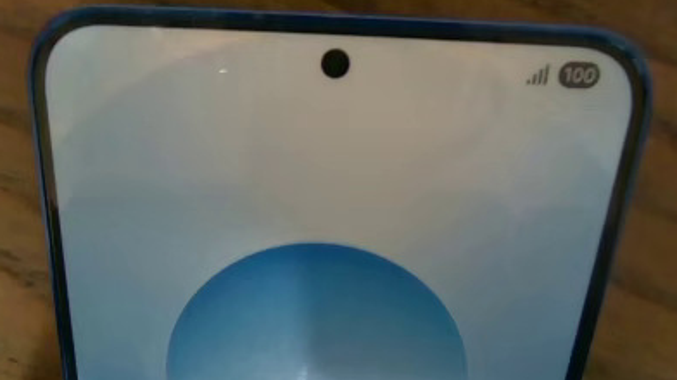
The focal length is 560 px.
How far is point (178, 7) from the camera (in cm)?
6.7
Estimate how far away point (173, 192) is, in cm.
7.3
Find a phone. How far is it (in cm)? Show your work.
Pixel: (337, 182)
Opposite edges: (54, 286), (601, 300)
Size in pixels = sqrt((601 - 54)^2 + (300 - 286)^2) = 547 px
Actual size ≈ 7.6 cm
Distance = focal length * actual size / size in pixels = 560 * 7.6 / 547 = 7.8 cm
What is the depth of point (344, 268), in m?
0.08
